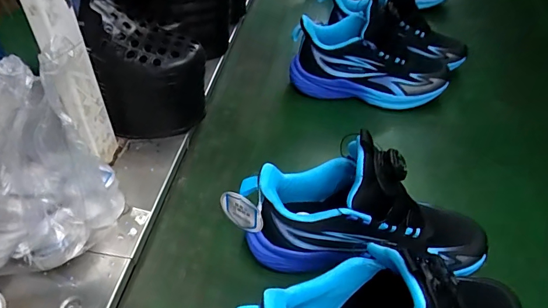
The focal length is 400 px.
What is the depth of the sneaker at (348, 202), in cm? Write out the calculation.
Opposite edges: (245, 232), (487, 237)
Physical span parallel to the image plane ≈ 23.1 cm
Span in the image = √((487 − 245)² + (237 − 232)²) = 242 px
Distance = focal length × physical span ÷ span in the image = 400 × 23.1 ÷ 242 = 38.2 cm
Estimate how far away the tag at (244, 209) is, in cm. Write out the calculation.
Opposite edges: (221, 194), (261, 230)
Physical span parallel to the image plane ≈ 5.1 cm
Span in the image = √((261 − 221)² + (230 − 194)²) = 54 px
Distance = focal length × physical span ÷ span in the image = 400 × 5.1 ÷ 54 = 37.8 cm
